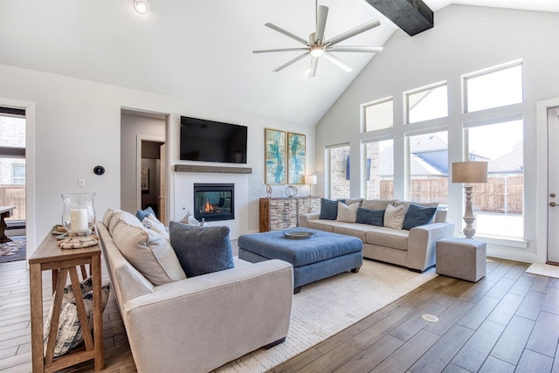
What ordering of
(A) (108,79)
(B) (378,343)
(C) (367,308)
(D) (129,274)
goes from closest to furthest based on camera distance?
(D) (129,274), (B) (378,343), (C) (367,308), (A) (108,79)

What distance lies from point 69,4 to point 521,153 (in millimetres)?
6554

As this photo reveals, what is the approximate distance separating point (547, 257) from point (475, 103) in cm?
258

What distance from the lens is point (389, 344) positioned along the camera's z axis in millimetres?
1867

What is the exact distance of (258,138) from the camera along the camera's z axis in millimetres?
6031

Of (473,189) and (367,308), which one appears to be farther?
(473,189)

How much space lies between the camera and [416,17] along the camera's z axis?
4453 millimetres

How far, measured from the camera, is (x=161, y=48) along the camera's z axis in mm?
4035

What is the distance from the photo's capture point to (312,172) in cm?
713

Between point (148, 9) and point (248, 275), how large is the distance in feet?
12.5

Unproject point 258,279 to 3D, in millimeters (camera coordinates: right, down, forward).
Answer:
(-137, 593, 1670)

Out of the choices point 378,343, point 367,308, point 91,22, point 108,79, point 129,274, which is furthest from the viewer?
point 108,79

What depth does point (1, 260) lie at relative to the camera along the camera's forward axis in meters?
3.97

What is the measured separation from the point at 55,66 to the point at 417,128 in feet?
20.0

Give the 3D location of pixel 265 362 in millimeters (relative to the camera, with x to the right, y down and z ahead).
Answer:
(-93, 1136, 1679)

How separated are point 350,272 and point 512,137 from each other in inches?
133

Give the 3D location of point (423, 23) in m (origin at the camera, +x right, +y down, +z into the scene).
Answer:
(2.56, -2.91, 4.64)

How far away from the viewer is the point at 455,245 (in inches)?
124

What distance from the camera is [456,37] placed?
14.8 ft

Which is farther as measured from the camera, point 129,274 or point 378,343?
point 378,343

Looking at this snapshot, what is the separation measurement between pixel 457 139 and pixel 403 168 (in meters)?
1.05

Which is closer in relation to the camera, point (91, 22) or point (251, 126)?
point (91, 22)

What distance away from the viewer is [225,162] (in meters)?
5.45
